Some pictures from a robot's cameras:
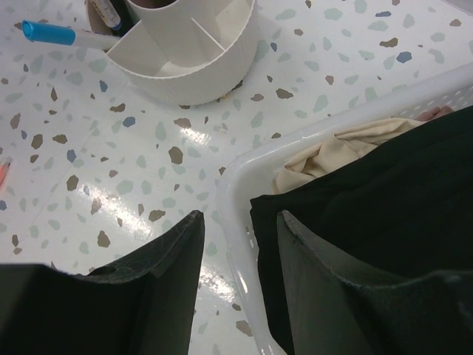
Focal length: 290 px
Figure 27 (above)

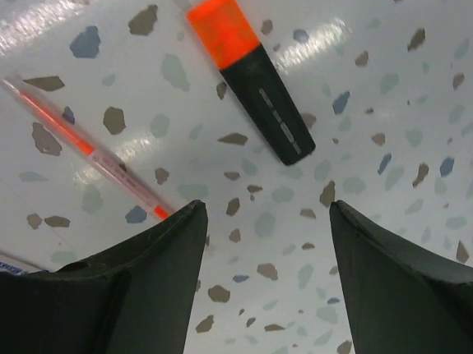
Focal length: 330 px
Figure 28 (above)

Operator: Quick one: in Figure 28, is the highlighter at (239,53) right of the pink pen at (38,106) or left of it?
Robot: Right.
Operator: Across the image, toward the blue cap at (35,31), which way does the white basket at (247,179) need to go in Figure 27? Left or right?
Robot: Left.
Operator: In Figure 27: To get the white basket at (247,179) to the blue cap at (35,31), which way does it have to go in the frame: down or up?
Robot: Up.
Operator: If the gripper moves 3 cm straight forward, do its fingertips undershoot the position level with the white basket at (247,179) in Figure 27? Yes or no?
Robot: Yes.
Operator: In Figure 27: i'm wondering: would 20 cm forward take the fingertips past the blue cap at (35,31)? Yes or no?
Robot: Yes.
